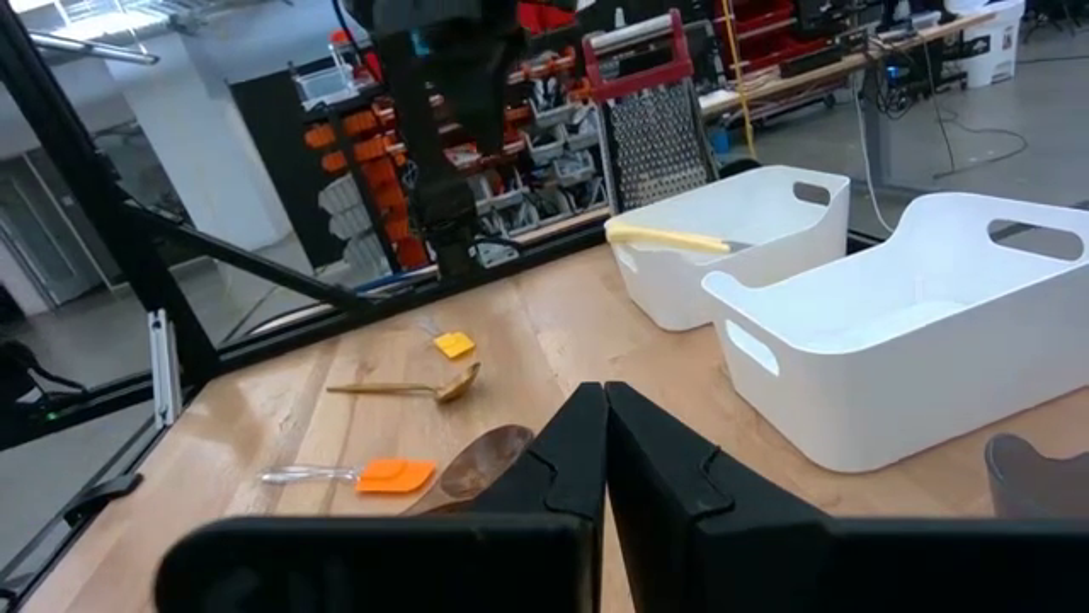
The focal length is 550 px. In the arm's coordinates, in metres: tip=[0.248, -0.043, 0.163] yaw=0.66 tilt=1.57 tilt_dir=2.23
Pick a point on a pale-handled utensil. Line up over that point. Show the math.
Pale-handled utensil: pixel (448, 392)
Where the gripper would land: below the image
Offset right in the image ≈ -0.146 m
Offset up in the image ≈ 0.331 m
Image right, in the arm's axes = (cos(yaw), sin(yaw)) = (cos(0.66), sin(0.66)) = (0.790, 0.613)
Image up, in the arm's axes = (-sin(yaw), cos(yaw)) = (-0.613, 0.790)
Move = offset right * image right + offset up * image up = -0.146 * (0.790, 0.613) + 0.331 * (-0.613, 0.790) = (-0.318, 0.172) m
New position = tip + move = (0.248, -0.043) + (-0.318, 0.172) = (-0.070, 0.129) m
Length of the move = sqrt((-0.318)^2 + 0.172^2) = 0.362 m
Lined up before the move (within 0.02 m)? 0.362 >= 0.02, so no
